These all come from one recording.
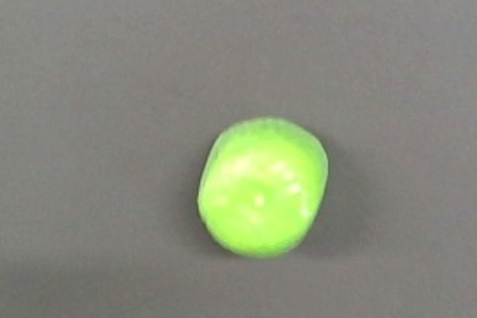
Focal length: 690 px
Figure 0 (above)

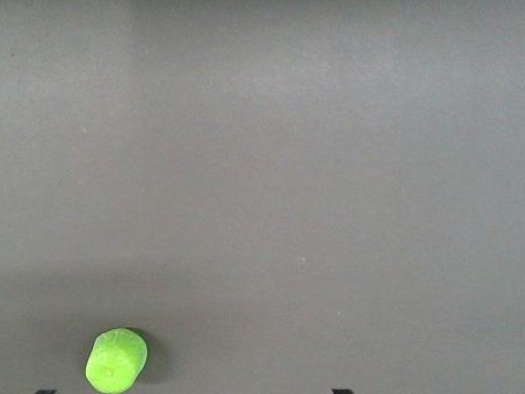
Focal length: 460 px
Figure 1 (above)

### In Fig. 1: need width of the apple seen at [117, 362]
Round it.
7 cm.

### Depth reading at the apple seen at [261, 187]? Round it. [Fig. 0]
35 cm.

